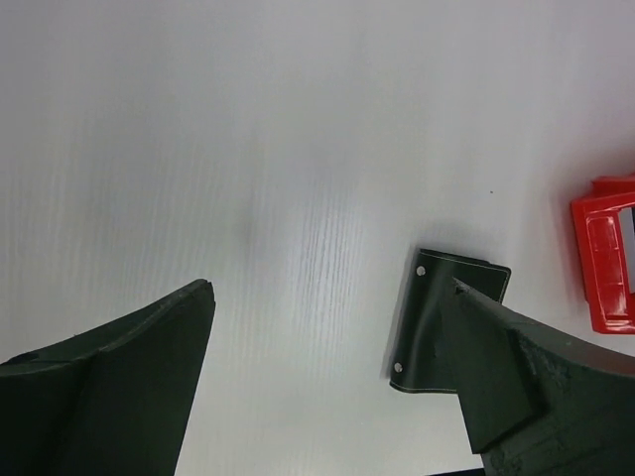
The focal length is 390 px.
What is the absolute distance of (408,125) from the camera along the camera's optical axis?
0.898 feet

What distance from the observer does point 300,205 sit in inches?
9.99

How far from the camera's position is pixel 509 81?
0.983 ft

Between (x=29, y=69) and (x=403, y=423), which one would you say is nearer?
(x=29, y=69)

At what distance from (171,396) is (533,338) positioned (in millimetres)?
95

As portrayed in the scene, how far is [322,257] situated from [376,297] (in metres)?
0.053

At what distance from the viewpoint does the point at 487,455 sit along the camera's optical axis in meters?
0.104

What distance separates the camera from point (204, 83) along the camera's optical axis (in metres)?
0.225

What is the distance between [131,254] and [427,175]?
8.05 inches

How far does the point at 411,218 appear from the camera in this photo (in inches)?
11.18

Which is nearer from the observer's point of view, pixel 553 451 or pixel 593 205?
pixel 553 451

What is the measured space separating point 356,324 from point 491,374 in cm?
18.1

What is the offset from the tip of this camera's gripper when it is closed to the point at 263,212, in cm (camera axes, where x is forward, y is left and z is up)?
(9.7, 3.8, 3.6)

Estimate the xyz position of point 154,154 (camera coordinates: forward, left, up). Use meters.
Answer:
(0.221, 0.096, 0.048)

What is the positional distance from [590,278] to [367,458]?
234mm

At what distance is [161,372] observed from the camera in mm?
103

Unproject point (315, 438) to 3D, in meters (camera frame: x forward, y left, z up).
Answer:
(0.278, 0.005, -0.145)

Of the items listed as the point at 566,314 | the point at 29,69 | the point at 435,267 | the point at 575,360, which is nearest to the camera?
the point at 575,360

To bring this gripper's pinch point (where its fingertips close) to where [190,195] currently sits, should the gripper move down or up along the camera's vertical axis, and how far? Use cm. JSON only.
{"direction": "up", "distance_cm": 4.5}

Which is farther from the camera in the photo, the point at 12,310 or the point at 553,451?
the point at 12,310

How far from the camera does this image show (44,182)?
20.4cm

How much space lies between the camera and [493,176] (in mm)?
305

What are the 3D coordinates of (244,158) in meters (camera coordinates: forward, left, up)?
(0.238, 0.048, 0.049)

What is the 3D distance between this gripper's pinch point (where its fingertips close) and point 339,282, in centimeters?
12.2

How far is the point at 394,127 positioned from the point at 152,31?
160mm

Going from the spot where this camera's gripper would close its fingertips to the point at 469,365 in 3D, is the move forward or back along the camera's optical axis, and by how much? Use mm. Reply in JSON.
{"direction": "back", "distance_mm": 34}

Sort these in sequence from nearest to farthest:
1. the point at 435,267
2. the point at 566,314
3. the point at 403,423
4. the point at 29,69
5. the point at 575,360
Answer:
the point at 575,360, the point at 29,69, the point at 435,267, the point at 403,423, the point at 566,314
